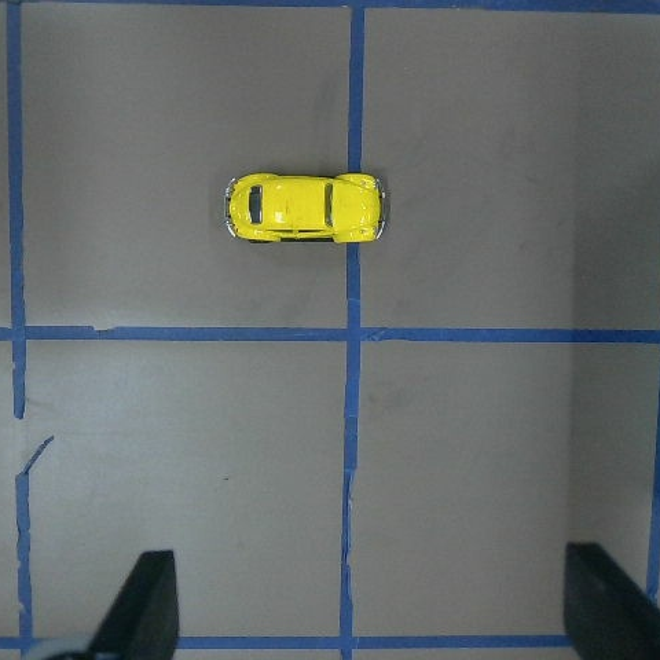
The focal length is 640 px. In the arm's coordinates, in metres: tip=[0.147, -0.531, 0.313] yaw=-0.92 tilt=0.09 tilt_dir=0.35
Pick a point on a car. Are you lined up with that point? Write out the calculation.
Car: pixel (268, 206)
Going straight down, the gripper lands at: (325, 398)
Error right in the image: about -0.037 m
Error up in the image: about 0.136 m
Image right, in the arm's axes = (cos(yaw), sin(yaw)) = (cos(-0.92), sin(-0.92)) = (0.606, -0.796)
Image up, in the arm's axes = (-sin(yaw), cos(yaw)) = (0.796, 0.606)
Move = error right * image right + error up * image up = -0.037 * (0.606, -0.796) + 0.136 * (0.796, 0.606) = (0.086, 0.112) m
Target = tip + move = (0.147, -0.531) + (0.086, 0.112) = (0.233, -0.419) m
Length of the move = sqrt(0.086^2 + 0.112^2) = 0.141 m
Lined up (within 0.02 m)? 0.141 >= 0.02, so no
